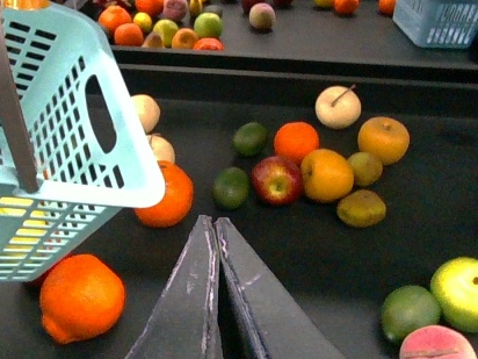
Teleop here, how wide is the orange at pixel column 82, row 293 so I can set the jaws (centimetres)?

9.8 cm

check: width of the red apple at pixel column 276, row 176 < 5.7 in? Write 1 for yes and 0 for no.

1

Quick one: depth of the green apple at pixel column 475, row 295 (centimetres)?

55.4 cm

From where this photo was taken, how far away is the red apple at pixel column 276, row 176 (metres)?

0.734 m

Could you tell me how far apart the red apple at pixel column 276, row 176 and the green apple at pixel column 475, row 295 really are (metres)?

0.298 m

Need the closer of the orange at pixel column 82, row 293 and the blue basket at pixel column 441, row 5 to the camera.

the orange

